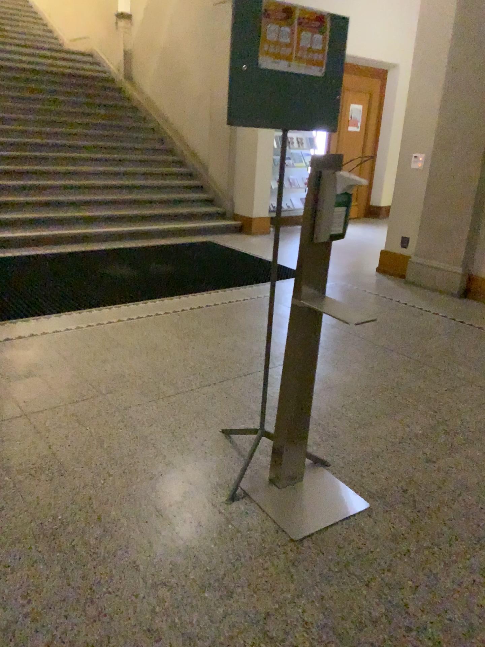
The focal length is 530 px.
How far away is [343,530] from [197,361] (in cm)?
164

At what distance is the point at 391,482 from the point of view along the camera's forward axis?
230 cm

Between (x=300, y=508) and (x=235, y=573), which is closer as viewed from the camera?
(x=235, y=573)

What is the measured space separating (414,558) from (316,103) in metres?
1.68

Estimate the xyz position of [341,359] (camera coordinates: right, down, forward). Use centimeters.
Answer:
(66, 28, 356)

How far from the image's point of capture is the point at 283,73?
1899 millimetres

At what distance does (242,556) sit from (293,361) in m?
0.72

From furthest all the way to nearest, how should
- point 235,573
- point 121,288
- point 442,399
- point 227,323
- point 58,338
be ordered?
1. point 121,288
2. point 227,323
3. point 58,338
4. point 442,399
5. point 235,573

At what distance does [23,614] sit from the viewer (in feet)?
5.21

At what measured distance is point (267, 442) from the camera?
2570 millimetres

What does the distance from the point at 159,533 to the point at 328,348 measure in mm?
2066

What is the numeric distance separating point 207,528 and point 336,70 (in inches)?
69.9

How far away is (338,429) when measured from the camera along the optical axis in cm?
270

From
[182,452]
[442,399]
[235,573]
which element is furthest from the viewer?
[442,399]

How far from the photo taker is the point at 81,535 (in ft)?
6.26

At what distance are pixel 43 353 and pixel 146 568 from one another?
1.95m

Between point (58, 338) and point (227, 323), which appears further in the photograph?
point (227, 323)

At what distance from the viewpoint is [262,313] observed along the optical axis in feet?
14.3

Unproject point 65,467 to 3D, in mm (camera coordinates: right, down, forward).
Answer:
(-747, 642, 2271)

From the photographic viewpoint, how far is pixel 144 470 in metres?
2.29

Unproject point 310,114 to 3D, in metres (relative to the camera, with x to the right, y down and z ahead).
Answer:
(0.26, -0.75, 1.98)

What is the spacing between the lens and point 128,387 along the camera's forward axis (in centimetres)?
303

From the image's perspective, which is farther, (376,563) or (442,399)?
(442,399)
